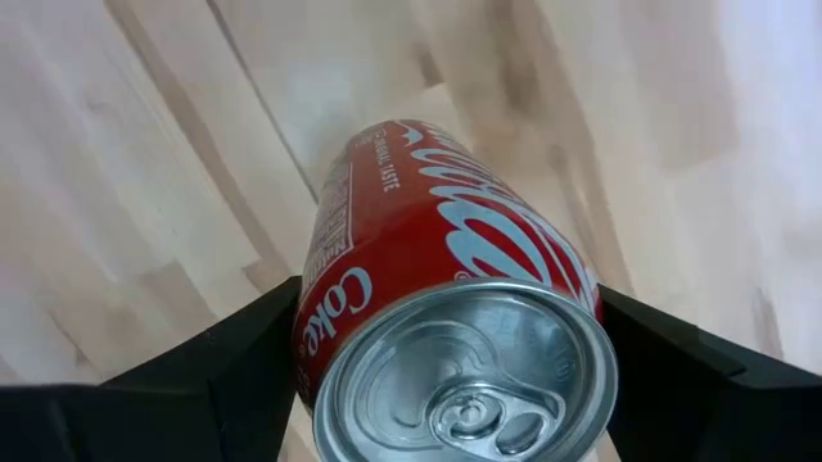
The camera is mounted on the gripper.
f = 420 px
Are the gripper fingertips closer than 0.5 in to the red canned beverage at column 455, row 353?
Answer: no
